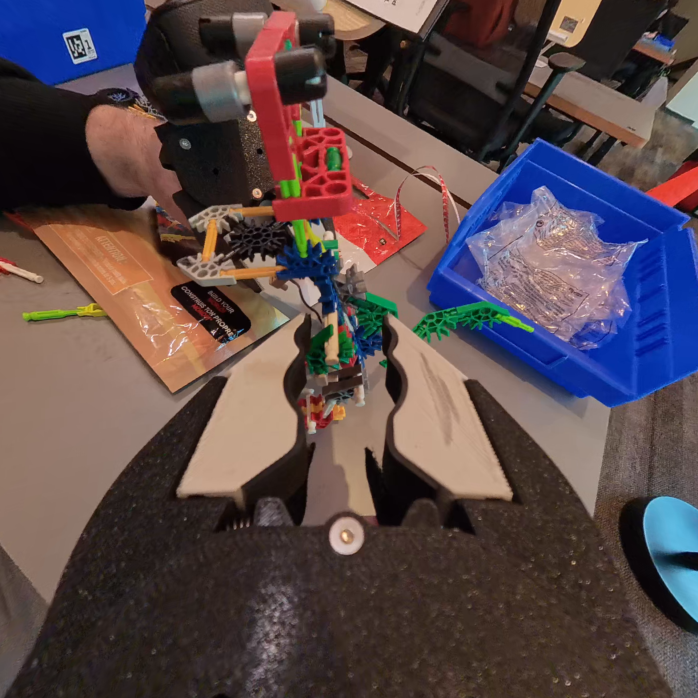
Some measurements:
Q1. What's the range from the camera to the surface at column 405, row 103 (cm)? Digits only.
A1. 132.2

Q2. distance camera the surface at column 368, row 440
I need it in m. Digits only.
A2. 0.232

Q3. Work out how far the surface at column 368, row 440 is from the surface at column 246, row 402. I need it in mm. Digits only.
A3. 165

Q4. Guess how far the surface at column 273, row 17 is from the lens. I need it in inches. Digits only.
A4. 3.5

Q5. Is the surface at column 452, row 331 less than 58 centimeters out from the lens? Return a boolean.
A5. true

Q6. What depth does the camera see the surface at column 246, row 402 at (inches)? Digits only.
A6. 3.3

